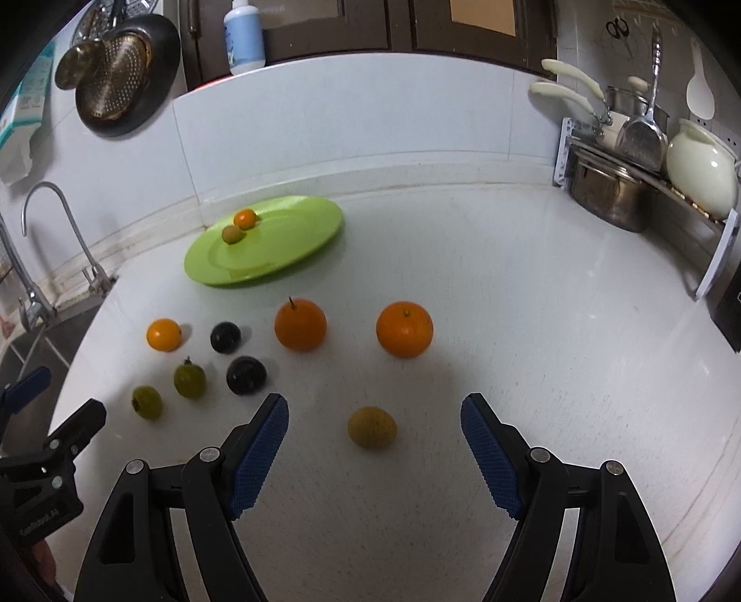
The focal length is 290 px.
A tight bounding box around the small green fruit located at (189, 379) must grow to also include the orange fruit located at (405, 322). Which side edge has to be pushed outward, the right or left one?
Answer: right
Which side of the small green fruit located at (189, 379) do I nudge, right or left, so it ends up closer to the middle of the image?
Answer: left
